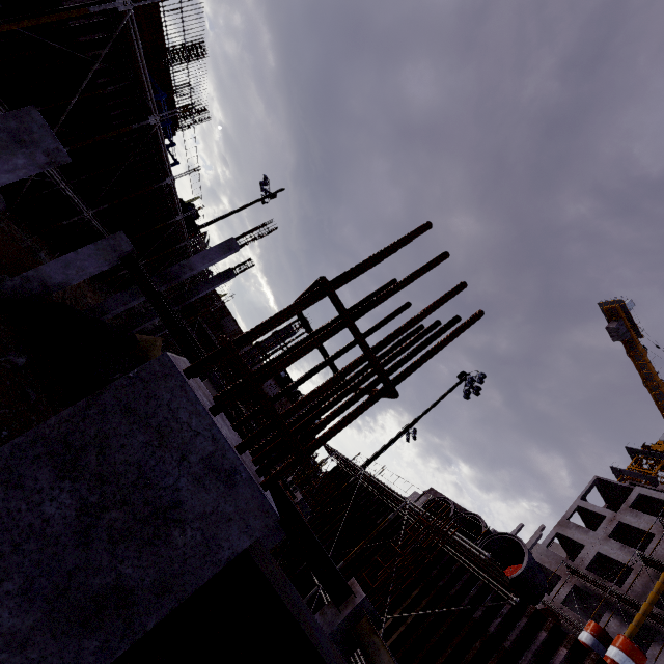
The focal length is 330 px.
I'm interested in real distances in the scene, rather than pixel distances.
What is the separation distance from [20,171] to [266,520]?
7406 millimetres

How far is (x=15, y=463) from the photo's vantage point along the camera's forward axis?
2.71ft

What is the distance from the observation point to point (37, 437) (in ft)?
2.77

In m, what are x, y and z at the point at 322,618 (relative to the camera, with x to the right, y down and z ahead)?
(-0.18, 5.32, 6.16)

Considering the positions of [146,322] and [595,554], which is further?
[595,554]

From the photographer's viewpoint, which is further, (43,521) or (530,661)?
(530,661)

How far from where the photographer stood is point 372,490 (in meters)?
17.2

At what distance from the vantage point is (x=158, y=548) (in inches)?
35.4

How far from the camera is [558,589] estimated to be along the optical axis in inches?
1180

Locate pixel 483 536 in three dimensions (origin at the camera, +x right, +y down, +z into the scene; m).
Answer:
(5.36, 7.23, 11.71)

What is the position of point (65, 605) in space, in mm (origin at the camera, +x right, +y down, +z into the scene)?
(-662, 680, 826)

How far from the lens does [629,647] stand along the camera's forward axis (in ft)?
24.1

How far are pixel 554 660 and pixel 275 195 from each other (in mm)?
33842

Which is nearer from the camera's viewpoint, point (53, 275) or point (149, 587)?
point (149, 587)

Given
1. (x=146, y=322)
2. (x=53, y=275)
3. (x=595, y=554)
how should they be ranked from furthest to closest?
(x=595, y=554), (x=146, y=322), (x=53, y=275)

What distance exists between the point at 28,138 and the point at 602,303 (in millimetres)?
64116

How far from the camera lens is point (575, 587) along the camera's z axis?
31.1m

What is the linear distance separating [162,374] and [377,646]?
6.82 meters

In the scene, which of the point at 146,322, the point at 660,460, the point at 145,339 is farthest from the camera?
the point at 660,460

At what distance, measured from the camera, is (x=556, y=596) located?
29875 millimetres

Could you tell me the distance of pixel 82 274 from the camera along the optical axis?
9.71m

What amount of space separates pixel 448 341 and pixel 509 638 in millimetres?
10825

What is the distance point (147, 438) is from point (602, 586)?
41.1 m
